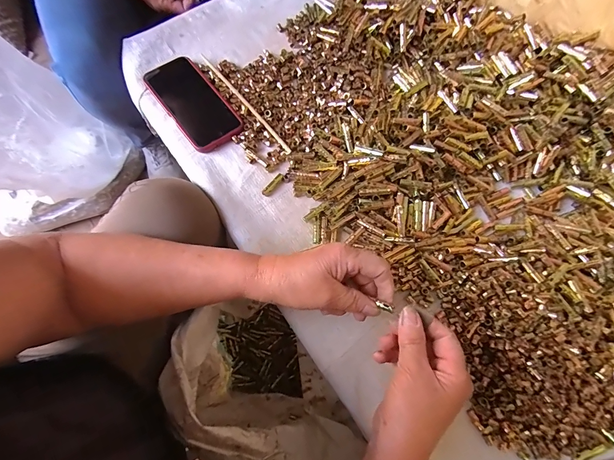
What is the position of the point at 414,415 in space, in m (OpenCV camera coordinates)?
(0.089, 0.154, 0.269)

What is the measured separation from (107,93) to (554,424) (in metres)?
0.74

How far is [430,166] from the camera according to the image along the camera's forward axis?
446 mm

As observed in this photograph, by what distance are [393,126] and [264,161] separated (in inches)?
7.24

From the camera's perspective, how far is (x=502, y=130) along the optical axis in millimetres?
458

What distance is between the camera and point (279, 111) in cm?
48.0

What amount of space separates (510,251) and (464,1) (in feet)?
1.28

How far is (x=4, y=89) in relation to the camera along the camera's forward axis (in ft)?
1.64

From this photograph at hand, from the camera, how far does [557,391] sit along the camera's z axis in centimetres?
34.5

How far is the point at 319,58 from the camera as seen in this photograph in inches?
20.06

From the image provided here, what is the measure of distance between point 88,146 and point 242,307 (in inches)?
22.02

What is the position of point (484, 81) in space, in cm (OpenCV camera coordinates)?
(25.4, -21.3, 47.3)

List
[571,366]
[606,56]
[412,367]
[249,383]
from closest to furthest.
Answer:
[412,367] → [571,366] → [606,56] → [249,383]

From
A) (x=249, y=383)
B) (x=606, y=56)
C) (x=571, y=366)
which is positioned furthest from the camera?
(x=249, y=383)

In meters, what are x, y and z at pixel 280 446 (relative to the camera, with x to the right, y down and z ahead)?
(-0.033, 0.263, 0.389)

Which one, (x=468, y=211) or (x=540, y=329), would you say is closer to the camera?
(x=540, y=329)

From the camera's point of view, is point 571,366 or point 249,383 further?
point 249,383

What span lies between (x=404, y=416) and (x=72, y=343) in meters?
0.35

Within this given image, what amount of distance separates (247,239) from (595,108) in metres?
0.50

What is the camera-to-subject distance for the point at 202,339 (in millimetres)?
412

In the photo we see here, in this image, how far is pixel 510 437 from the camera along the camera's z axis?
358 millimetres

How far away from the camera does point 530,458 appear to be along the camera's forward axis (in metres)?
0.35

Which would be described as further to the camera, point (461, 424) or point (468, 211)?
point (468, 211)
